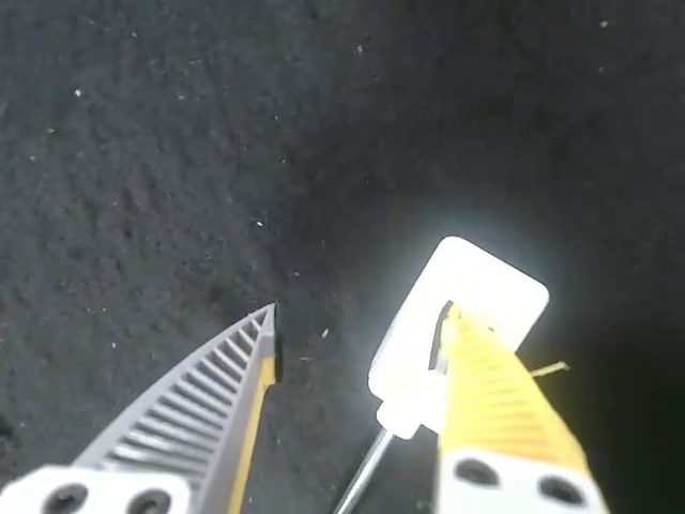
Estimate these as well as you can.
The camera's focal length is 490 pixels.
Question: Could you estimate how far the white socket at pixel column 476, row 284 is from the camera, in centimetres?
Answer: Approx. 13.0 cm

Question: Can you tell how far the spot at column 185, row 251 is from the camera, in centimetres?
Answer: Approx. 16.0 cm

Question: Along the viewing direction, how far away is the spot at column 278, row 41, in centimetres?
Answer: Approx. 15.2 cm

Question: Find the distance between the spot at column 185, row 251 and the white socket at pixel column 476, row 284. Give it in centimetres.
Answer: Approx. 9.2 cm

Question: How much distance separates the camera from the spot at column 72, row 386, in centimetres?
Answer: Approx. 16.8 cm

